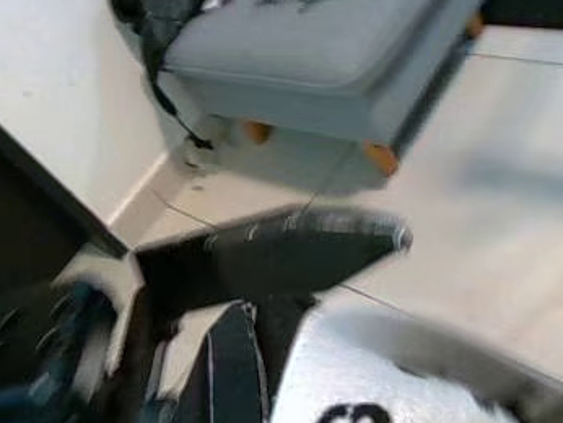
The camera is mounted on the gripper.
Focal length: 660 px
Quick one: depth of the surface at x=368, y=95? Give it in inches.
Along the camera's viewing axis, the surface at x=368, y=95 is 37.9 inches out.
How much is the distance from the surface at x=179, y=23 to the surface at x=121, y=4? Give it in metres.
A string stretched from the surface at x=179, y=23 to the surface at x=121, y=4 would measure 0.118 metres.
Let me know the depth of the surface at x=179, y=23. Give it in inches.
The distance between the lens and the surface at x=179, y=23 is 45.6 inches.
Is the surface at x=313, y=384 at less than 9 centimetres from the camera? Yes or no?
Yes.
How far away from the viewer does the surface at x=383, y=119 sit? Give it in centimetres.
The distance from the camera to the surface at x=383, y=119 is 100.4 centimetres.
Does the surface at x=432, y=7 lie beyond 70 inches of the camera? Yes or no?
No.
